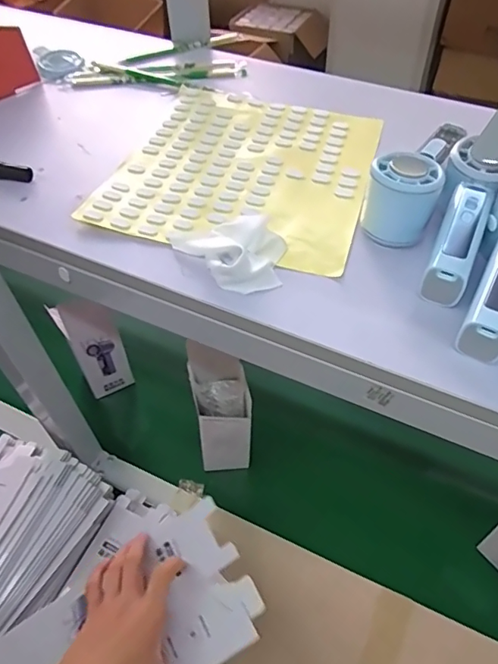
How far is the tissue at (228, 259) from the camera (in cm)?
41.2
